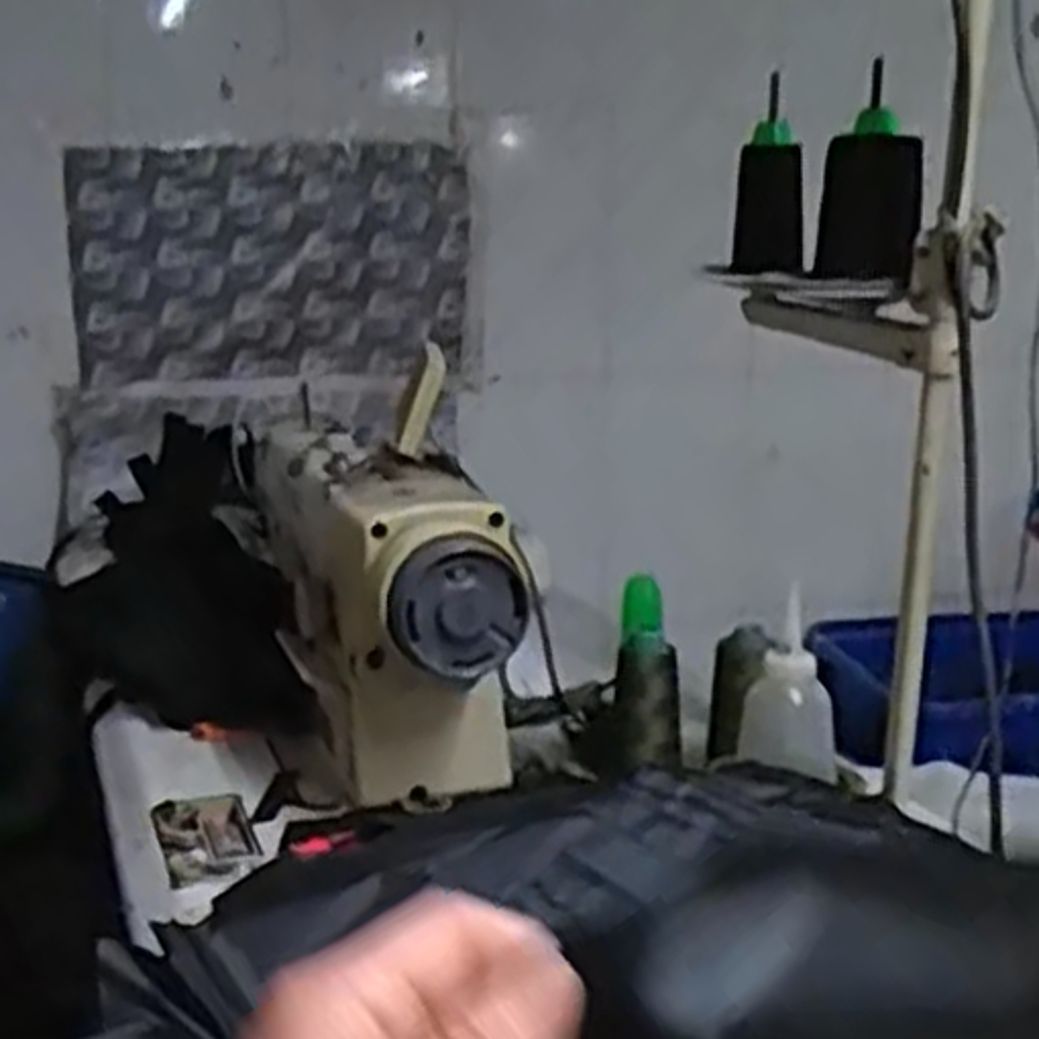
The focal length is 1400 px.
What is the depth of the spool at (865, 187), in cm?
87.6
